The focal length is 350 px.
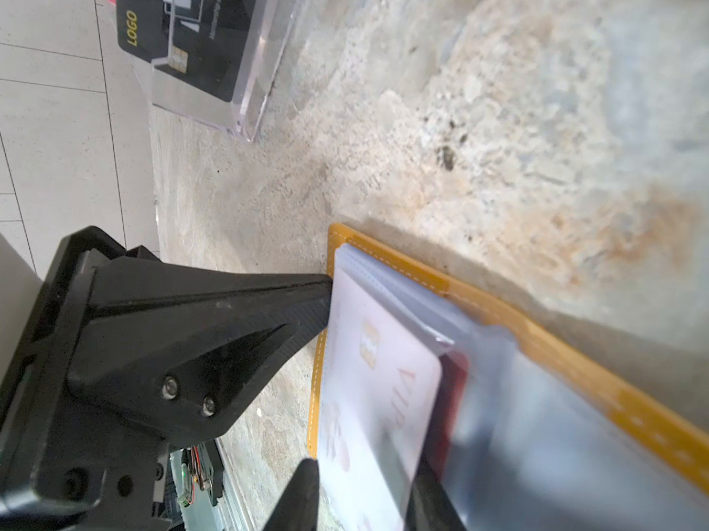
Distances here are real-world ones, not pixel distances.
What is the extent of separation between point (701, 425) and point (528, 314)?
0.031m

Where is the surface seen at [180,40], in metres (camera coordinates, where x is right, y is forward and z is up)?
(-0.081, 0.167, 0.097)

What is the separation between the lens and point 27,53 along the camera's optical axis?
45.3 centimetres

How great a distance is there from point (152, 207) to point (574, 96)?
65.6cm

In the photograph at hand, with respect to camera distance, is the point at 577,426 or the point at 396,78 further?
the point at 396,78

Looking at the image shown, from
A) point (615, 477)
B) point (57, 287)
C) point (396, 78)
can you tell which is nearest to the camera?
point (615, 477)

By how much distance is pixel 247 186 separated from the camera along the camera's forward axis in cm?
21.1

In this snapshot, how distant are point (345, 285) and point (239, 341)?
0.177ft

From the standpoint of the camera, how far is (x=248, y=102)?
17.9 cm

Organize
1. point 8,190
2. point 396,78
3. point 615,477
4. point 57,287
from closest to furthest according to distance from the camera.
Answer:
1. point 615,477
2. point 396,78
3. point 57,287
4. point 8,190

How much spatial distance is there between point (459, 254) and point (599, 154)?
3.6 cm

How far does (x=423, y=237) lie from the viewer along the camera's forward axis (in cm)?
10.0

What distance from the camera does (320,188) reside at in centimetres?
14.3

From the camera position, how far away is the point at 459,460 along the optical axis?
82 millimetres

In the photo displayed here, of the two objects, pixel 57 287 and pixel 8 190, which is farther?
pixel 8 190

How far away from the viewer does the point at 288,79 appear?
0.507 feet

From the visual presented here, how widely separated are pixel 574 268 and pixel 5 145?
66.8cm

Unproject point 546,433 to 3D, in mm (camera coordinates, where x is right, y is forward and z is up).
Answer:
(39, 70, -32)

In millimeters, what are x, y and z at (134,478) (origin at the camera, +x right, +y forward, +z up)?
(-72, 114, -66)

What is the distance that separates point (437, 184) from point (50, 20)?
60.0 cm

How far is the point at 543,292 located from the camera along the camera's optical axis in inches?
2.90

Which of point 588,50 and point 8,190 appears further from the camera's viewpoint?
point 8,190

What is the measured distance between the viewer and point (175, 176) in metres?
0.387
